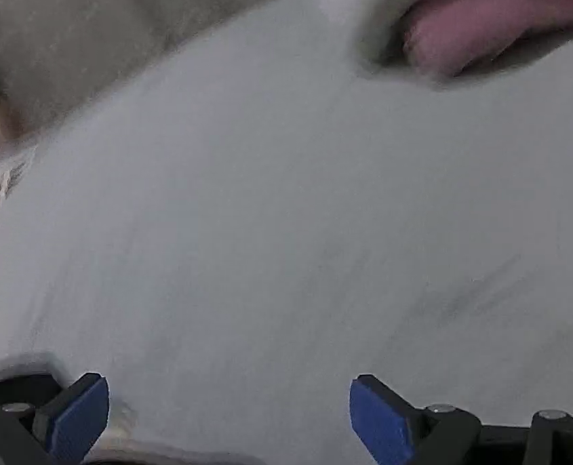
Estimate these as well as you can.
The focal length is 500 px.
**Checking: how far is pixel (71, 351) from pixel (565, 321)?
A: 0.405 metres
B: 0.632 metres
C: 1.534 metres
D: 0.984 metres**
A: 0.405 metres

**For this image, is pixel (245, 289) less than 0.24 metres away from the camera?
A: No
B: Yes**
A: No

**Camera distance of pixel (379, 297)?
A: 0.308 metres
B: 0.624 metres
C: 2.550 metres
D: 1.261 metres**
A: 0.308 metres

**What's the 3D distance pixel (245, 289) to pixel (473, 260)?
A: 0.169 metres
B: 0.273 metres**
A: 0.169 metres

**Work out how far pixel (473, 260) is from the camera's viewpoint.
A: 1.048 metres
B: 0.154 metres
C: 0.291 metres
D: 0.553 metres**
C: 0.291 metres

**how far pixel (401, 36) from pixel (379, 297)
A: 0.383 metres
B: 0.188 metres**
A: 0.383 metres

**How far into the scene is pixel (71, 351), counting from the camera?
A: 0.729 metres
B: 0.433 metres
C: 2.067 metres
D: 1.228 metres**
B: 0.433 metres

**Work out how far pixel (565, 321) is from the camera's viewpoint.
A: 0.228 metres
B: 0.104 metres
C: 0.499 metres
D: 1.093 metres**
A: 0.228 metres

